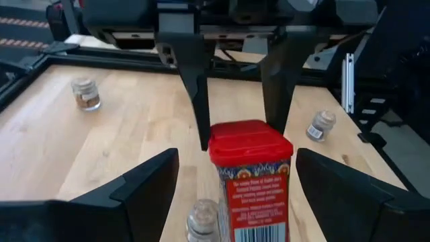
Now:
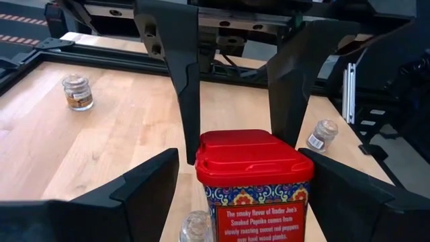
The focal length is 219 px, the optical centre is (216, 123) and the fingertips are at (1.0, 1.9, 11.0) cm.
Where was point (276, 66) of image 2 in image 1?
[266, 67]
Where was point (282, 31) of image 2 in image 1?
[270, 37]
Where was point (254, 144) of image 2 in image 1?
[252, 133]
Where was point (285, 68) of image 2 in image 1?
[272, 68]
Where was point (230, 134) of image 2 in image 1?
[233, 125]
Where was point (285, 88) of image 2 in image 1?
[272, 85]
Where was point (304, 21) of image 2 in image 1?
[286, 31]
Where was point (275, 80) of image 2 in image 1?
[266, 79]
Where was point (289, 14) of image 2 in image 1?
[275, 24]
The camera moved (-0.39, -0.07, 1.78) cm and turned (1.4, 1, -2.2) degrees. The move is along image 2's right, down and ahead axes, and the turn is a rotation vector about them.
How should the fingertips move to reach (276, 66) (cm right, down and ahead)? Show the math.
Match in image 1: (266, 67)
Lens distortion: small
With the camera's turn undone = (266, 67) rotated by (-1.4, -1, 2.2) degrees = (264, 75)
Disparity in x = 264 - 276 = -12 px
Pixels from centre = 264 - 216 = 48 px
Depth = (focal length * move right - pixels from centre * move ahead) / disparity = (219 * (-0.39) - 48 * 1.78) / (-12) = (-85.41 - 85.44) / (-12) = -170.85 / (-12) = 14.2 cm
Right of the camera = (x - centre x) * depth / focal length = (276 - 216) * 14.2 / 219 = 3.9 cm
Down from the camera = (y - centre y) * depth / focal length = (66 - 123) * 14.2 / 219 = -3.7 cm
Offset = (right, down, depth) - fingertips = (3.9, -3.7, 14.2) - (1.0, 1.9, 11.0) = (2.9, -5.6, 3.2) cm
Would the fingertips close on that exact spot? no
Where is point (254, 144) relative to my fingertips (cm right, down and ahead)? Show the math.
Match in image 1: (252, 133)
Lens distortion: small
With the camera's turn undone = (252, 133) rotated by (-1.4, -1, 2.2) degrees = (248, 140)
Disparity in x = 248 - 254 = -6 px, too small to triangulate
Estimated depth: about 10.2 cm
Right of the camera = (x - centre x) * depth / focal length = (254 - 216) * 10.2 / 219 = 1.8 cm
Down from the camera = (y - centre y) * depth / focal length = (144 - 123) * 10.2 / 219 = 1.0 cm
Offset = (right, down, depth) - fingertips = (1.8, 1.0, 10.2) - (1.0, 1.9, 11.0) = (0.8, -0.9, -0.8) cm
Would the fingertips close on that exact spot? maybe
